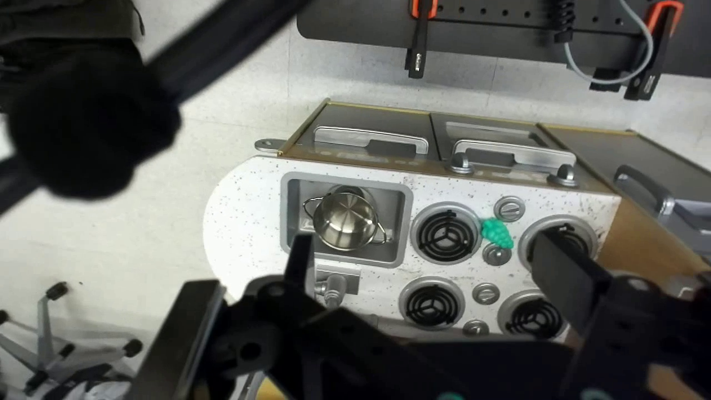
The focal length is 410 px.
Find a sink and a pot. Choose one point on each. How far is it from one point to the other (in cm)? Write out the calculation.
Sink: at (392, 198), depth ≈ 80.3 cm
Pot: at (345, 220), depth ≈ 83.7 cm
Offset in the image plane ≈ 10.3 cm
Depth offset = 83.7 − 80.3 = 3.4 cm
Distance = √(offset in the image plane² + depth offset²) = √(10.3² + 3.4²) = 10.8 cm
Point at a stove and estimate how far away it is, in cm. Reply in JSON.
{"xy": [466, 274], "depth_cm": 81.7}
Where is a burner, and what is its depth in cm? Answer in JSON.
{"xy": [446, 236], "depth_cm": 78.1}
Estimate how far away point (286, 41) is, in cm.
126.4
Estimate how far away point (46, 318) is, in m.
1.778
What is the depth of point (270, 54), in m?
1.285
